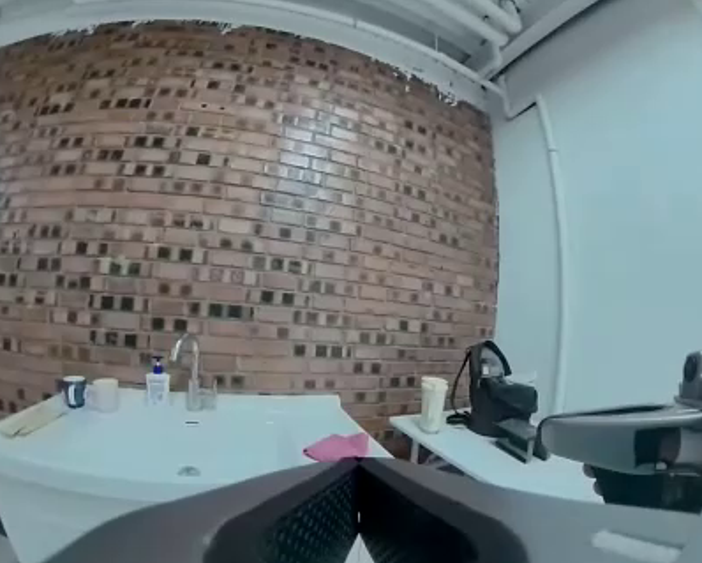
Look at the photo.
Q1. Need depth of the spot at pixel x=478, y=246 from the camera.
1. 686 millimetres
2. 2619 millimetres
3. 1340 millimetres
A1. 3

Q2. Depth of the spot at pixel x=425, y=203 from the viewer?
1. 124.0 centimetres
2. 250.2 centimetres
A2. 1

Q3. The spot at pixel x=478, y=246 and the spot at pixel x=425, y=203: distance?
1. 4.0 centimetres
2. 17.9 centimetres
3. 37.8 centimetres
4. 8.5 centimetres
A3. 3

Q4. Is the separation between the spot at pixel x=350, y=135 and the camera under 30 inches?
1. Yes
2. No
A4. 2

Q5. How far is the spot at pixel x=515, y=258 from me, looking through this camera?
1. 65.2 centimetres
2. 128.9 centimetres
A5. 2

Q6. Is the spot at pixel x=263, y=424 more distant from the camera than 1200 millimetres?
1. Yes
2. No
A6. 2

